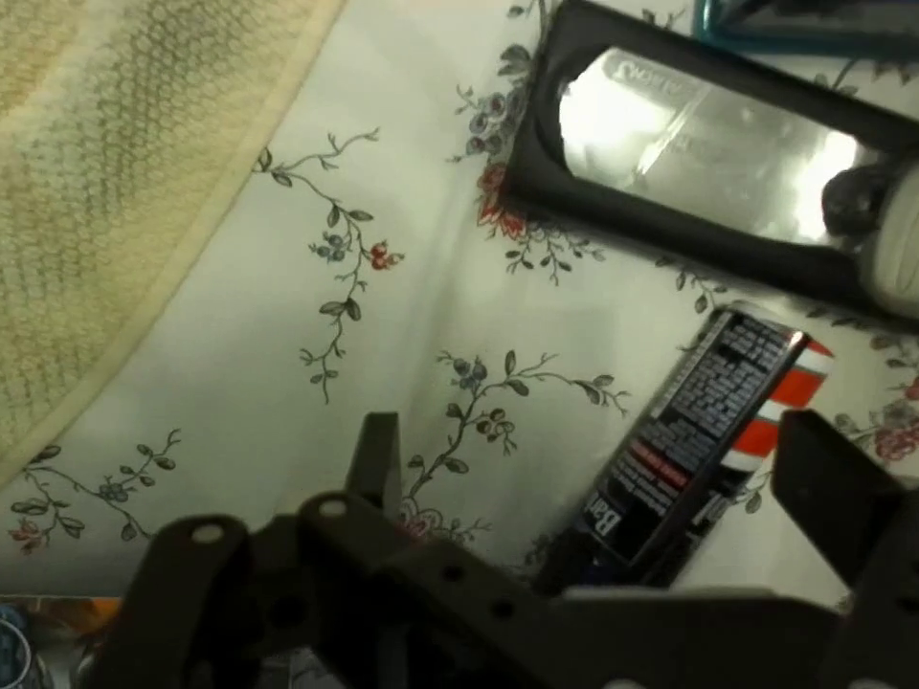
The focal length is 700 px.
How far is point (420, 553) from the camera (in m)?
0.095
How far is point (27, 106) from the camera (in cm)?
16.1
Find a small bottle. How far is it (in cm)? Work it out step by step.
Position in the image: (690, 431)
Edges: (629, 430), (726, 499)
Size in pixels = √((726 − 629)² + (499 − 430)²) = 119 px
Real size ≈ 3.4 cm
Depth = focal length × real size / size in pixels = 700 × 3.4 / 119 = 20.0 cm
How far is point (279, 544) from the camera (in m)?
0.113
